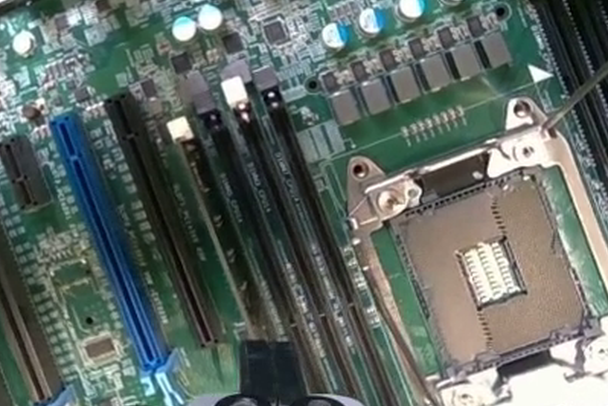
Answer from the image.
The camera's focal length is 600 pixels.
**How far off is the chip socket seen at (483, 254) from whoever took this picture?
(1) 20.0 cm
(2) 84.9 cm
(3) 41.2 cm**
(1) 20.0 cm

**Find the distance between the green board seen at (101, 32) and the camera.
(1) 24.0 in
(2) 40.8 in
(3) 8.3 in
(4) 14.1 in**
(3) 8.3 in

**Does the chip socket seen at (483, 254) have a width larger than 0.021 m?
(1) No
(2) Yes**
(2) Yes

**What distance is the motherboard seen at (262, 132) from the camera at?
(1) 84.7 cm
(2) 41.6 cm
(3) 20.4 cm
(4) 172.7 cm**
(3) 20.4 cm

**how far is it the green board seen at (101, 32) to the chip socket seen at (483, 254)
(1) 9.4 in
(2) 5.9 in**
(2) 5.9 in

